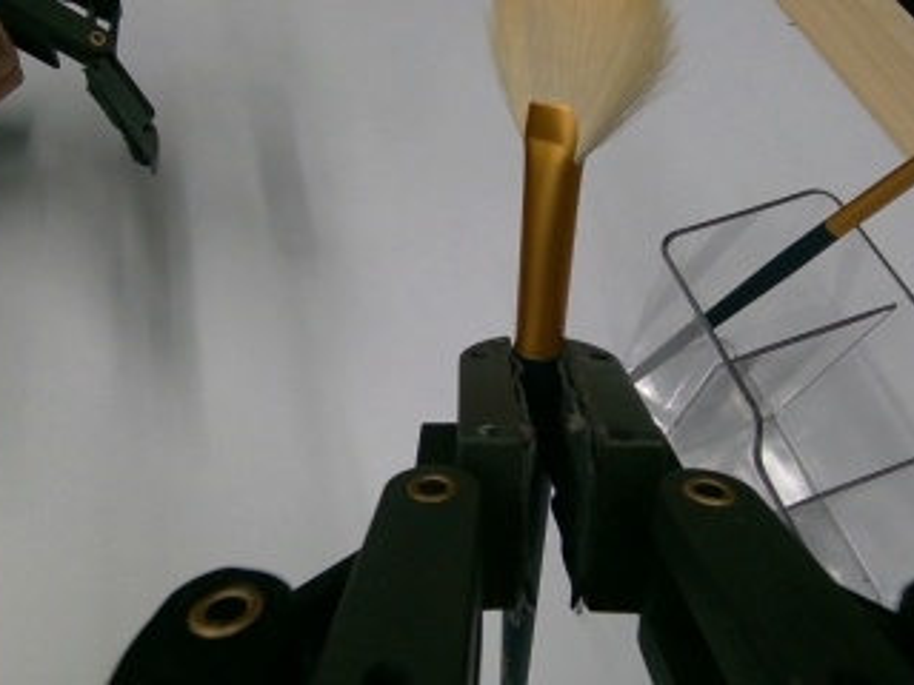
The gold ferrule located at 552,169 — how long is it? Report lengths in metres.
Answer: 0.036 metres
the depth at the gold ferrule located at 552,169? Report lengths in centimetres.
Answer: 8.5 centimetres
